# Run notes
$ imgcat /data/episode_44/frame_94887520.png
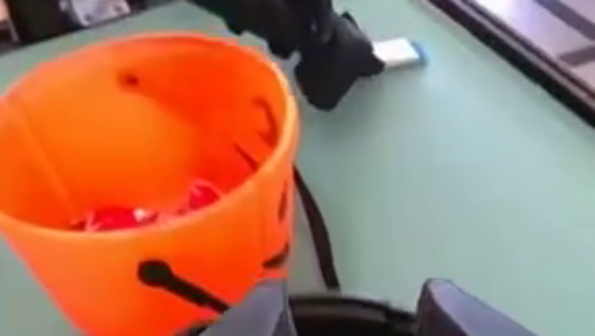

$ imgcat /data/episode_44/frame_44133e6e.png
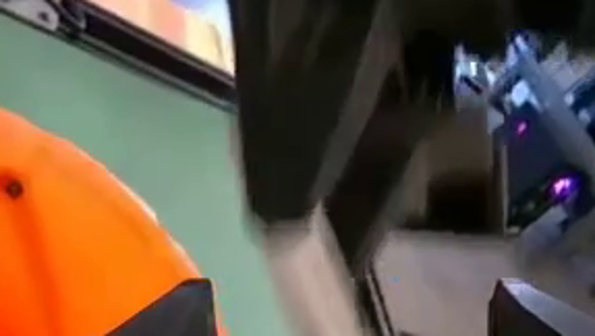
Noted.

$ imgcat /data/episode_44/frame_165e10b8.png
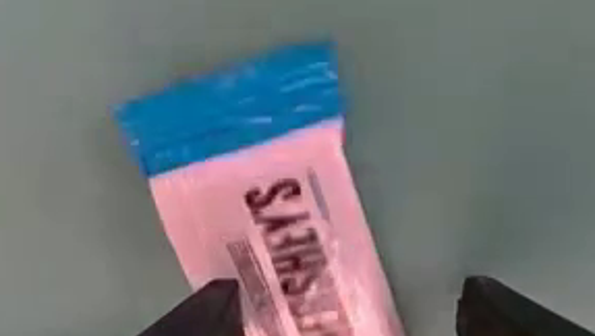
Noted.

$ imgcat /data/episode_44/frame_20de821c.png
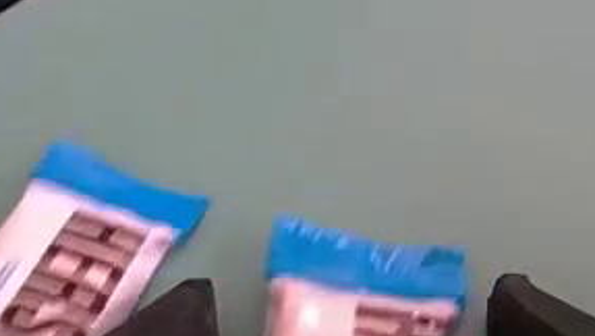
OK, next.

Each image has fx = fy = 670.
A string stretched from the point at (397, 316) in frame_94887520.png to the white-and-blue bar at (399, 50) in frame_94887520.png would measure 405 mm.
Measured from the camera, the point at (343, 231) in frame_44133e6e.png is 157 mm away.
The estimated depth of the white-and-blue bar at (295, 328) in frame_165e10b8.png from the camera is 121 mm.
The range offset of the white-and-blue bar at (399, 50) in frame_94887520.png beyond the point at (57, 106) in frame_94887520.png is 205 mm.
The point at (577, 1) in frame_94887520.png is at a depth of 2361 mm.
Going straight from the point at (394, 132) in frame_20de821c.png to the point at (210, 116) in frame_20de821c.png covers 38 mm.
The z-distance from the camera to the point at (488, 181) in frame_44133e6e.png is 223 mm.
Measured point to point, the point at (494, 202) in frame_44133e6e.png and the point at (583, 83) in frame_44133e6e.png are 3752 mm apart.
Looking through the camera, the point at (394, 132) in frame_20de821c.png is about 133 mm away.
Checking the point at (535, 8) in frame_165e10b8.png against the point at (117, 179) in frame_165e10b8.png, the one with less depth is the point at (535, 8) in frame_165e10b8.png.
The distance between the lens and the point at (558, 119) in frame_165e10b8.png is 107 mm.
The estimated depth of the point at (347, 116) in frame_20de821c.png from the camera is 137 mm.
